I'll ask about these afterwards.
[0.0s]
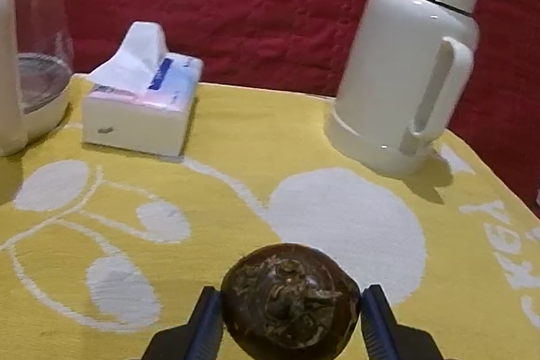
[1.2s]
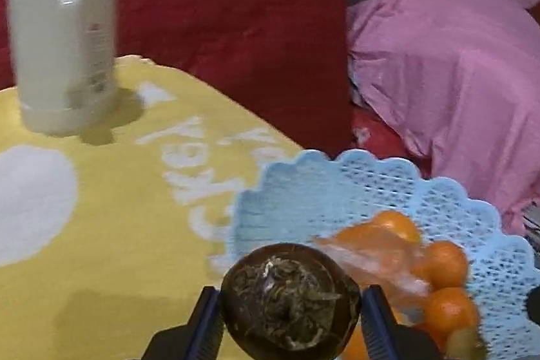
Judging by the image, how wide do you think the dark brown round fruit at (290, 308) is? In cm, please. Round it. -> 4
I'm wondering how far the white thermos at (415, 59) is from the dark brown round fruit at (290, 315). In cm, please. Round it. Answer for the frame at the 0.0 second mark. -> 30
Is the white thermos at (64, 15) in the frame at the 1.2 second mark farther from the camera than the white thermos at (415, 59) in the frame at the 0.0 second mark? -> no
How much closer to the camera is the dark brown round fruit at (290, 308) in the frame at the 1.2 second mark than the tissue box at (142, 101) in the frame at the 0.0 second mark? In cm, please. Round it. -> 20
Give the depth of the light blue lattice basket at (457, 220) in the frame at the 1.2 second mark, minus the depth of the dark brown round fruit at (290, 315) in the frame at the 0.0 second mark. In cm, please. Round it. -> 19
